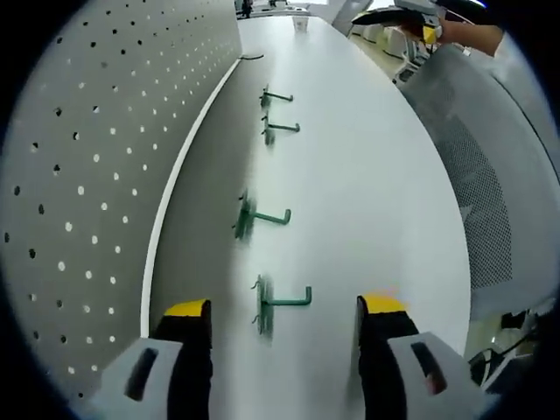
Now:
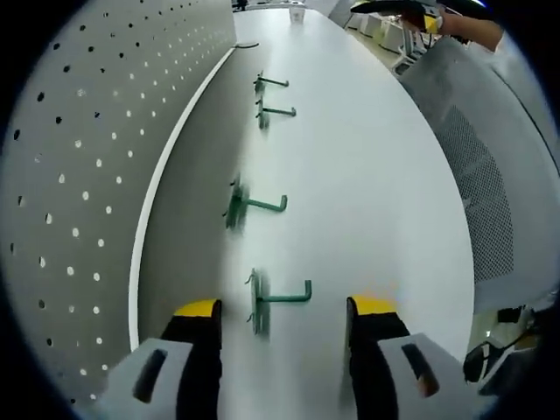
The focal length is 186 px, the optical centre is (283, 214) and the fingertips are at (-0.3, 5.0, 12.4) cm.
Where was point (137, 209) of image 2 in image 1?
[151, 221]
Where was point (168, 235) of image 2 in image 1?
[180, 245]
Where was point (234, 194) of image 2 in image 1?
[242, 208]
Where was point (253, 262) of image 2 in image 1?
[259, 270]
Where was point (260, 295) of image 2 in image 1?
[265, 299]
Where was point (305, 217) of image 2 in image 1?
[308, 228]
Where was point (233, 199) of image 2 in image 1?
[241, 213]
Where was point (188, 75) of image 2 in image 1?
[196, 89]
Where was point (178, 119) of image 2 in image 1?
[187, 134]
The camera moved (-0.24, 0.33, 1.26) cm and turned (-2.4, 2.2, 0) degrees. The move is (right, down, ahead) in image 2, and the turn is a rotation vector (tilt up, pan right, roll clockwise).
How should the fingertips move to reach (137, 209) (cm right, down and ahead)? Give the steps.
Match in image 1: (151, 221)
Lens distortion: too large to triangulate
Depth by eye ≈ 13.0 cm
Right of the camera ≈ -13.2 cm
Down from the camera ≈ -0.4 cm
Offset = (right, down, depth) - fingertips = (-13.2, -0.4, 13.0) - (-0.3, 5.0, 12.4) = (-12.9, -5.4, 0.6) cm
Between the fingers? no
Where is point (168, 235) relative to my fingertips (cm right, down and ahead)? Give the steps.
Match in image 1: (180, 245)
Lens distortion: too large to triangulate
Depth by eye ≈ 13.8 cm
Right of the camera ≈ -9.9 cm
Down from the camera ≈ 1.9 cm
Offset = (right, down, depth) - fingertips = (-9.9, 1.9, 13.8) - (-0.3, 5.0, 12.4) = (-9.6, -3.1, 1.4) cm
Between the fingers? no
